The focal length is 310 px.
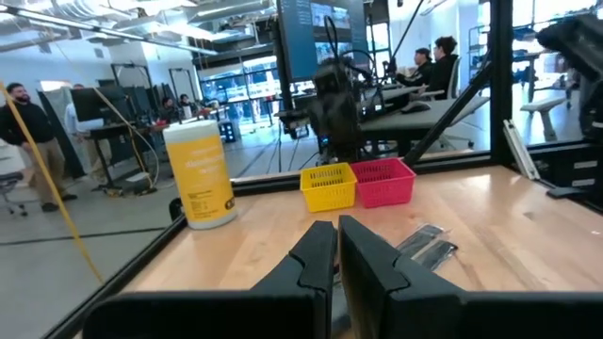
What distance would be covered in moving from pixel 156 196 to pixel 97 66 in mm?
2865

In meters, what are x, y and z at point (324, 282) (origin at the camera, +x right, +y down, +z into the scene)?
(0.004, 0.023, 0.063)

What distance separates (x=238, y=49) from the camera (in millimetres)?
5292

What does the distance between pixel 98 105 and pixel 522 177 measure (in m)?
4.691

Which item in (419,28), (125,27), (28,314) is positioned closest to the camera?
(28,314)

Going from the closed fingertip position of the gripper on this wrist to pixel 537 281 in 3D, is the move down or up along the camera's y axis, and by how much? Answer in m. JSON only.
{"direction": "down", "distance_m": 0.103}

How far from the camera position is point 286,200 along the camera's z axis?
0.722m

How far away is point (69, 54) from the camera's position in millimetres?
4875

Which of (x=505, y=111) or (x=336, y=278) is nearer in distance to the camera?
(x=336, y=278)

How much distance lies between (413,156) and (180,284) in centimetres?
56.4

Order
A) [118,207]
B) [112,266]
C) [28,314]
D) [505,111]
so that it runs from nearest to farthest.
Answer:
[505,111], [28,314], [112,266], [118,207]

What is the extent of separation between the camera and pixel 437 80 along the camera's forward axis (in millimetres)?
3316

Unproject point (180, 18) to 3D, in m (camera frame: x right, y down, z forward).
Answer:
(-2.103, -2.625, 5.144)

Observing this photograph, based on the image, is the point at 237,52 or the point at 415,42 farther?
the point at 237,52

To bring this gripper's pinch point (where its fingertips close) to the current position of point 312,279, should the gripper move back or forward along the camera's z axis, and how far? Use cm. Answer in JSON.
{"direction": "back", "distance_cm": 4.7}

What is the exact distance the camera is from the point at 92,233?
3123 millimetres

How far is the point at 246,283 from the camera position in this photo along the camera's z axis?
43.0cm

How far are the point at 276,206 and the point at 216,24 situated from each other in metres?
5.489

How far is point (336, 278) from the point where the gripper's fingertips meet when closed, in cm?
32.2

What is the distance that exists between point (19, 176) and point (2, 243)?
6.173ft

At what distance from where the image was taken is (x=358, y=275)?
0.080 metres

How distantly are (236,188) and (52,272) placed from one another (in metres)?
2.609

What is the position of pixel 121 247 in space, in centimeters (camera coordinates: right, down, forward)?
(-163.3, 66.4, 269.9)

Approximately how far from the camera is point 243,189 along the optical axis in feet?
2.641

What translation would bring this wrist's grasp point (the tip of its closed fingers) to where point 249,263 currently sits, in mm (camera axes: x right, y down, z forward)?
(-97, 124, 372)

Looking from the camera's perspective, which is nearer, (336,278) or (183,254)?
(336,278)

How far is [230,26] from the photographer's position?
207.27 inches
